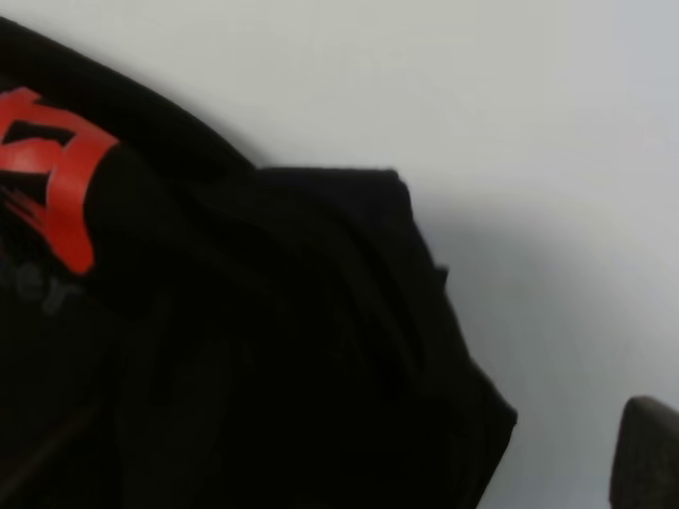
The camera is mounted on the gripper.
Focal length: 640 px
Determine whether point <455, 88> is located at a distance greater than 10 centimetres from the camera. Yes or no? yes
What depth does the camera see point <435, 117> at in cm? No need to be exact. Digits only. 21
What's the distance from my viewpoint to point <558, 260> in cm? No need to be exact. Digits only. 22
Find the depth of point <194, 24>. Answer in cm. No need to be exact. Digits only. 20
